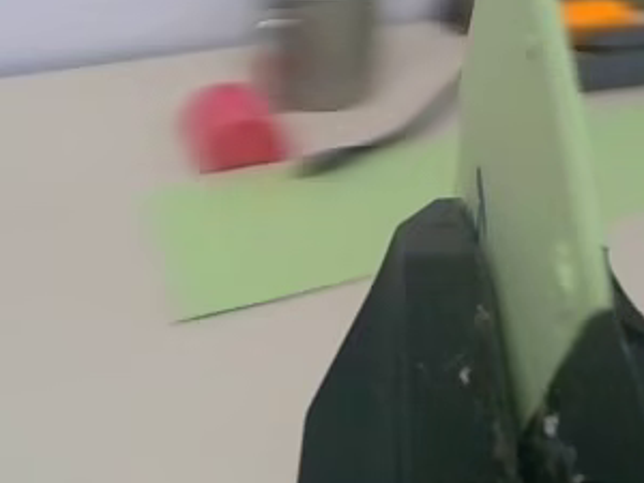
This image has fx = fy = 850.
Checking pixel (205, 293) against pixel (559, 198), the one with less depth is pixel (559, 198).
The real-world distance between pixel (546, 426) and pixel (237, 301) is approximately 305 mm.
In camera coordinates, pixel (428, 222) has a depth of 81 mm.
